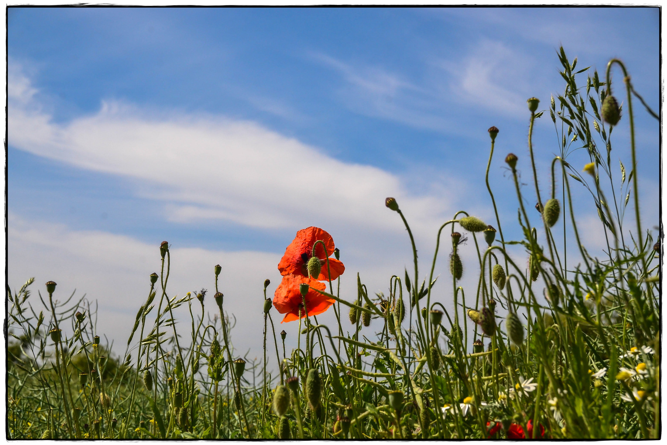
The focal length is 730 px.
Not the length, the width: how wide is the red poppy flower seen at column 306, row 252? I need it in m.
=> 0.054
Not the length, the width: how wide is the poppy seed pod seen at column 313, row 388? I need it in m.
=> 0.009
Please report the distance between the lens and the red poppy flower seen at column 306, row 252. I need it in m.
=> 0.658
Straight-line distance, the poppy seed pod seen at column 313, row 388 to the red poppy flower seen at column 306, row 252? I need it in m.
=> 0.255
